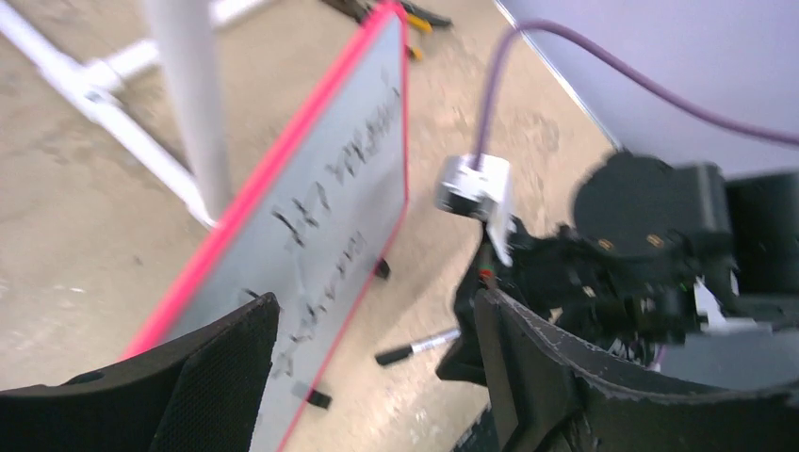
1. How far apart are the fingertips and the whiteboard at pixel column 298, row 242?
10.0 centimetres
